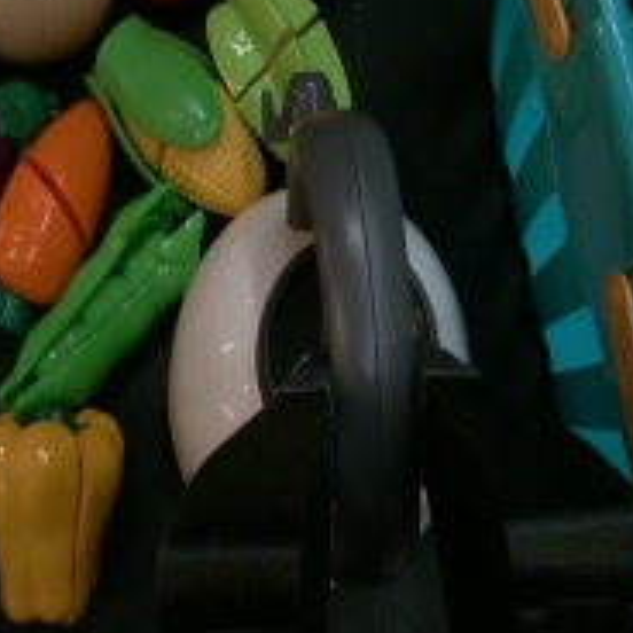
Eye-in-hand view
How much distance separates the camera from the spot at [538, 479]? Report lengths in centimetres. Leave out the unit.
7.8
I'd like to know how much farther the spot at [80, 8] is than the spot at [624, 500] from where the camera is. Report lengths in centimetres. Leave out the unit.
15.4
Guess how far the spot at [60, 614] is from the lens. Report lengths in centimetres. Leave out the unit.
19.9
What distance is there between the spot at [624, 500] and the spot at [80, 8]? Report lengths in centimetres. Leave out the unit.
23.8
please estimate depth for the spot at [67, 228]
Report lengths in centimetres. Leave out the unit.
21.5
Could you figure out which of the spot at [528, 576] and the spot at [424, 572] is farther away?
spot at [424, 572]
